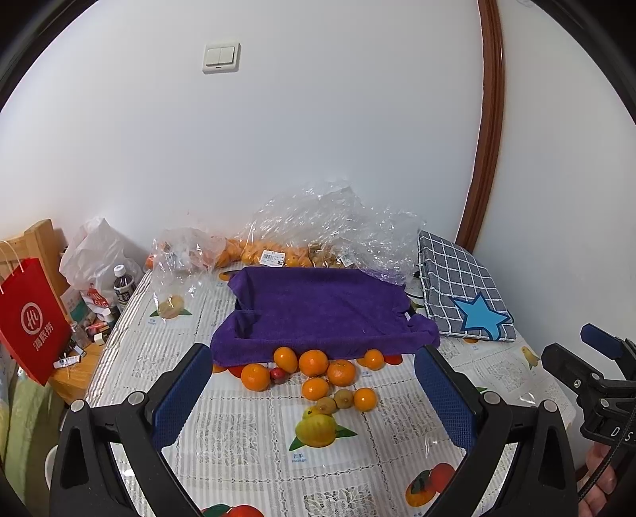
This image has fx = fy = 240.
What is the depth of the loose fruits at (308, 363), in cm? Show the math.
Physical size: about 4.2 cm
Edges: (298, 363), (328, 363)
Apparent size = 328 - 298 = 30 px
Depth = focal length * physical size / apparent size = 240 * 4.2 / 30 = 33.6 cm
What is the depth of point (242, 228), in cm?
62.4
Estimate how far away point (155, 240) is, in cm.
48.5
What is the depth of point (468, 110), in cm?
52.8
